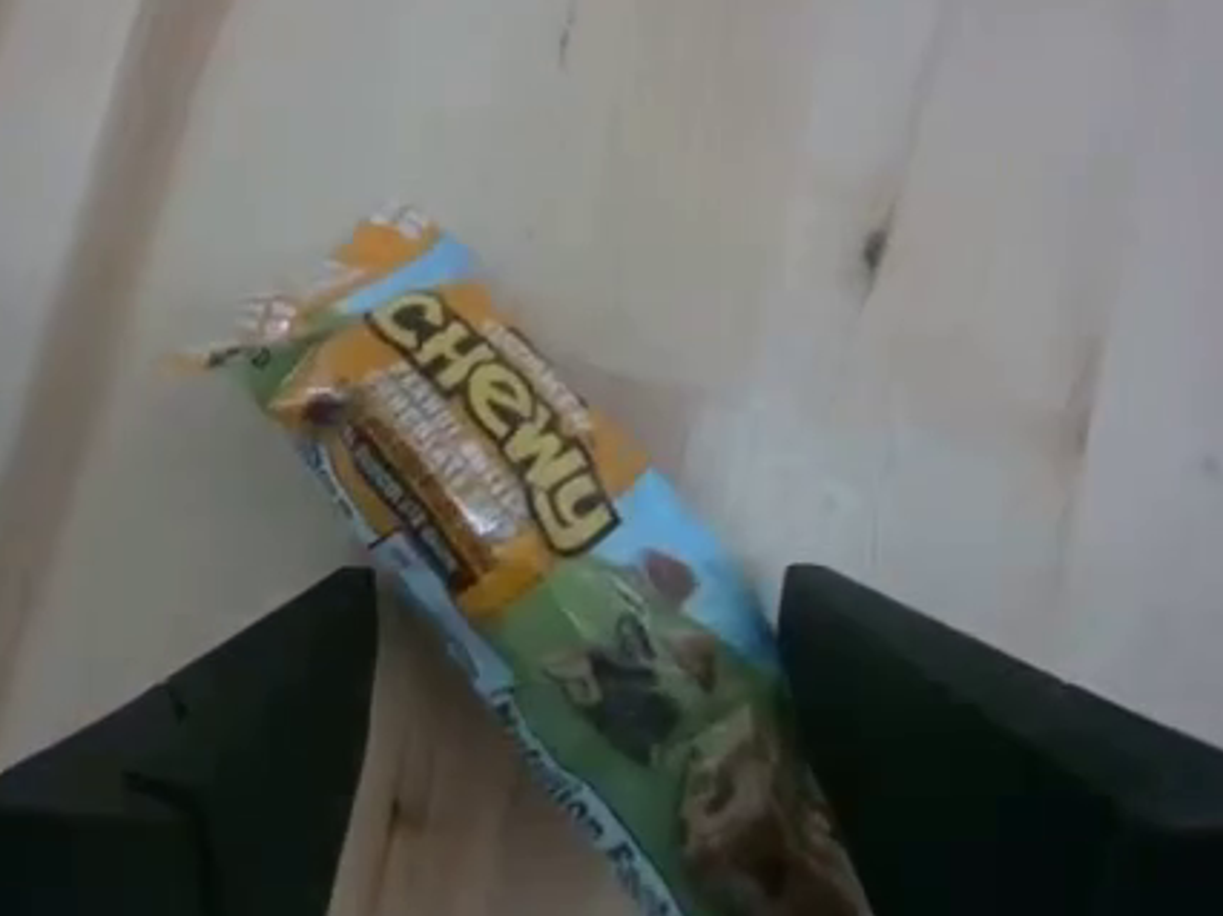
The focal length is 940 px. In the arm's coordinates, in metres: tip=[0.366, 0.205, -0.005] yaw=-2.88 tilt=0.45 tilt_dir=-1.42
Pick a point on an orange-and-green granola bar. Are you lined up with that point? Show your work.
Orange-and-green granola bar: at (478, 483)
Where the gripper would land: (583, 605)
Error right in the image ~ -0.013 m
Error up in the image ~ 0.013 m
Image right, in the arm's axes = (cos(yaw), sin(yaw)) = (cos(-2.88), sin(-2.88)) = (-0.966, -0.259)
Image up, in the arm's axes = (-sin(yaw), cos(yaw)) = (0.259, -0.966)
Move = error right * image right + error up * image up = -0.013 * (-0.966, -0.259) + 0.013 * (0.259, -0.966) = (0.016, -0.009) m
Goal = tip + move = (0.366, 0.205) + (0.016, -0.009) = (0.382, 0.196) m
Distance to move = sqrt(0.016**2 + (-0.009)**2) = 0.018 m
Lined up (within 0.02 m)? 0.018 < 0.02, so yes
